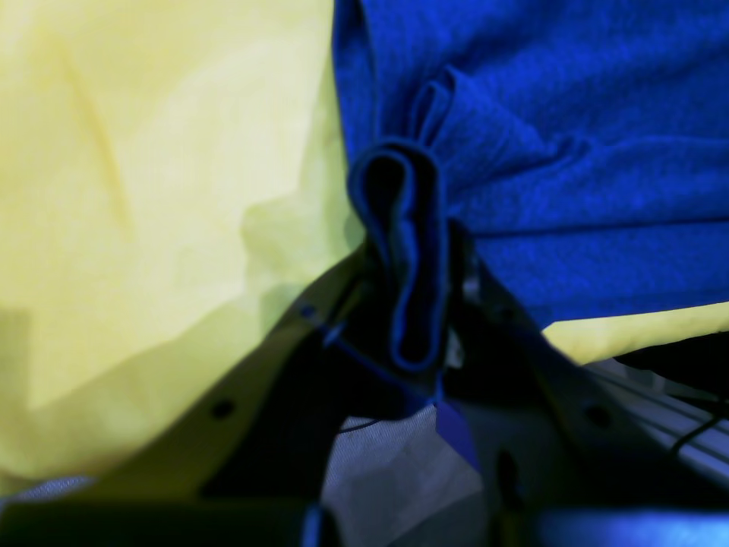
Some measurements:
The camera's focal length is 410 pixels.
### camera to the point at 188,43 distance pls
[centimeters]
The estimated depth of the point at 188,43 from the camera is 10.6 cm.

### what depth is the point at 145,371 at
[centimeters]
Measured from the camera, the point at 145,371 is 11.5 cm away.

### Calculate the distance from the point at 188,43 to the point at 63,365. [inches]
Going straight from the point at 188,43 to the point at 63,365 covers 3.3 in.

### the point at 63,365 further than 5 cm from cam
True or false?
True.

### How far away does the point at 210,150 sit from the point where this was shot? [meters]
The point at 210,150 is at a depth of 0.112 m.

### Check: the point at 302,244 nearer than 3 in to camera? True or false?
False.

